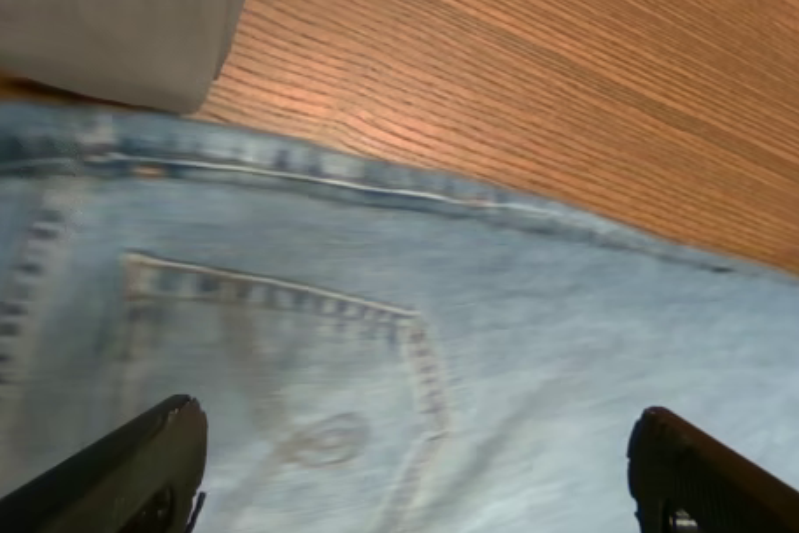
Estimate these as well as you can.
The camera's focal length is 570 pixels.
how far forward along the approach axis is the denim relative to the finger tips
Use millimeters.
144
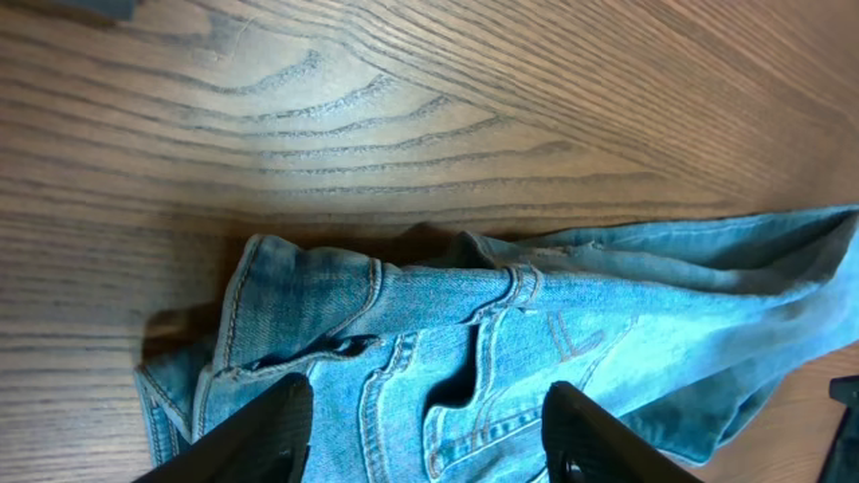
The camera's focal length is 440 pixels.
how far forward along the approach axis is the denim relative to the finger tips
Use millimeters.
182
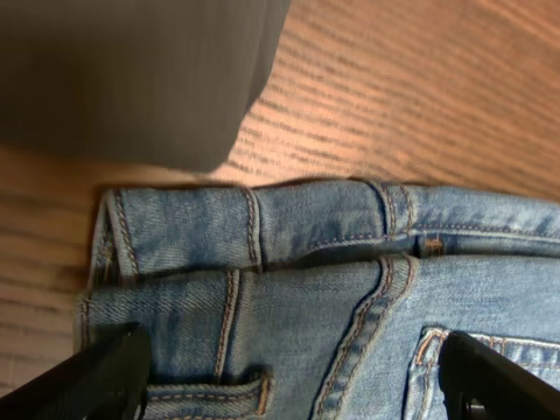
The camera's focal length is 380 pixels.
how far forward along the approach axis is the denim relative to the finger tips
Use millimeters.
28
